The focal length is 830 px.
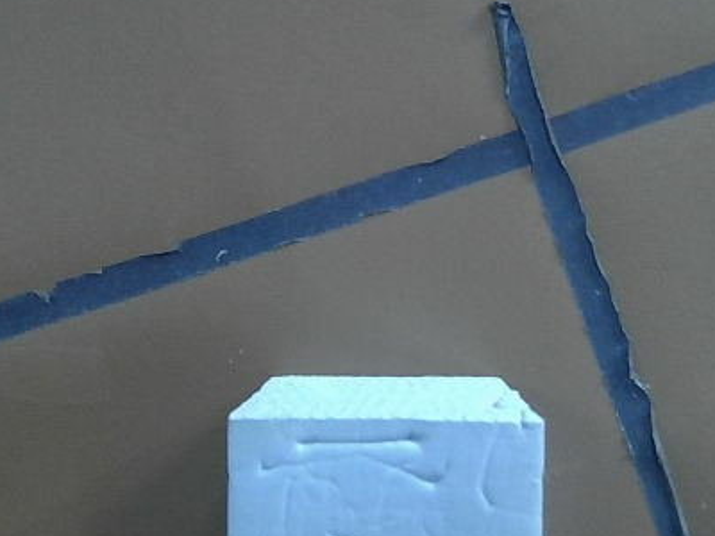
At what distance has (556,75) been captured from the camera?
21.0 cm

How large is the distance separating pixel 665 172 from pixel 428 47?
0.07 meters

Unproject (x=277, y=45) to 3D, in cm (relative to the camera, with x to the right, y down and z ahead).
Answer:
(-2.1, -5.7, 21.3)

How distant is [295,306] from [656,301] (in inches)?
3.60

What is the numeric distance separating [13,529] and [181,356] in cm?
6.1

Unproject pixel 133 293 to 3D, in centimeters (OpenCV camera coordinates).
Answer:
(-5.7, 0.6, 21.5)

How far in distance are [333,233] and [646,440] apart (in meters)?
0.09

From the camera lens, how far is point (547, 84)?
21.0 centimetres

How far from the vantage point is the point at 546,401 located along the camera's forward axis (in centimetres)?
21.1

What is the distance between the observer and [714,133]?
20.8cm

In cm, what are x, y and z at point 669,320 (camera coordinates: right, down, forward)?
(7.9, 1.3, 20.9)

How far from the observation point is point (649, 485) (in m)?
0.21

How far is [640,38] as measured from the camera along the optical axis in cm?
20.9

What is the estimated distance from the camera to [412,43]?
0.693ft

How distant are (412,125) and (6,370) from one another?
0.396 ft

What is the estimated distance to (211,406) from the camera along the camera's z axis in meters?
0.21

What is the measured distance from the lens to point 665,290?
0.21m
